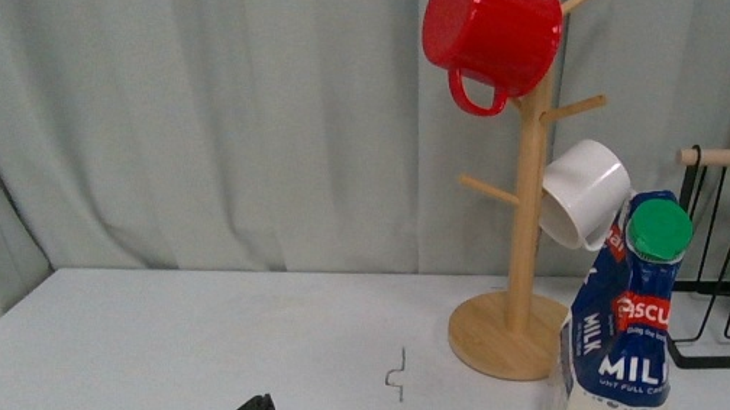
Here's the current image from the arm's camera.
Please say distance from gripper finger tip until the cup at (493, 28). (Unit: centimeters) 31.0 centimeters
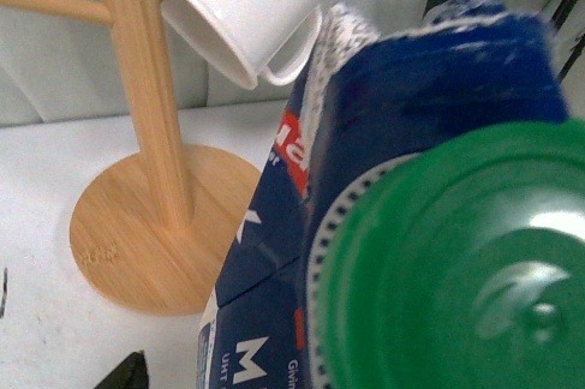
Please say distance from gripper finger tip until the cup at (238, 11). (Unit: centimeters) 13.7 centimeters
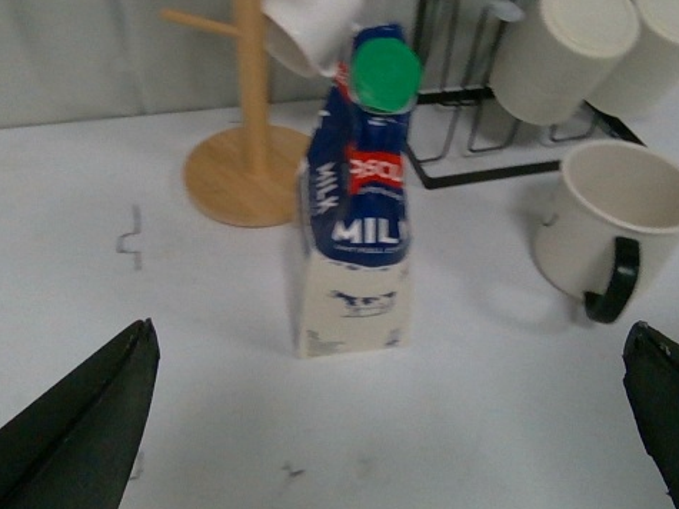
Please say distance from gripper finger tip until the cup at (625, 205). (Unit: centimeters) 39.9 centimeters
